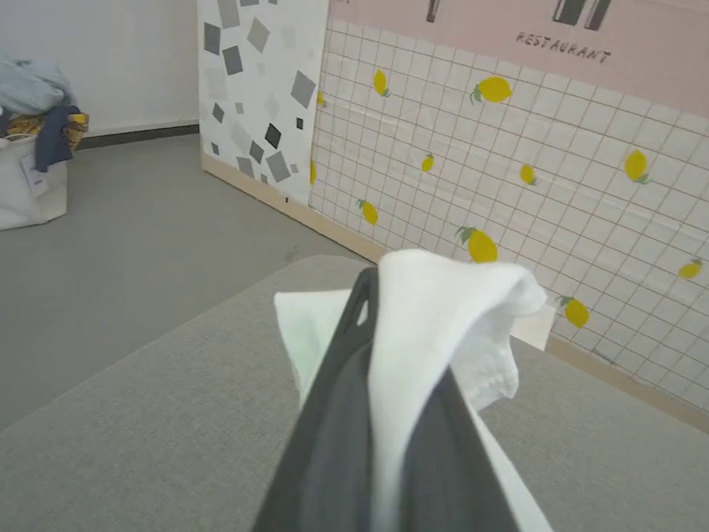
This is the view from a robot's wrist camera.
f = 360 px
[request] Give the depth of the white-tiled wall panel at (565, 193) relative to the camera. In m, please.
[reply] 0.736 m.
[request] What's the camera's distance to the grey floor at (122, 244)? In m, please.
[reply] 1.028 m.
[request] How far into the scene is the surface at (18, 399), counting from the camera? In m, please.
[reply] 0.640 m.
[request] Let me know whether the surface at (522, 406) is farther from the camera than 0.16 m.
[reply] Yes.
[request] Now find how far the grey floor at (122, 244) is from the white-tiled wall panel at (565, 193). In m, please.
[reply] 1.140 m.
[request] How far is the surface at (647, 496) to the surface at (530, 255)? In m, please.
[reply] 0.633 m.
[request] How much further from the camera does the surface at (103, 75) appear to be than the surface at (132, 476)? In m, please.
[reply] 1.122 m.
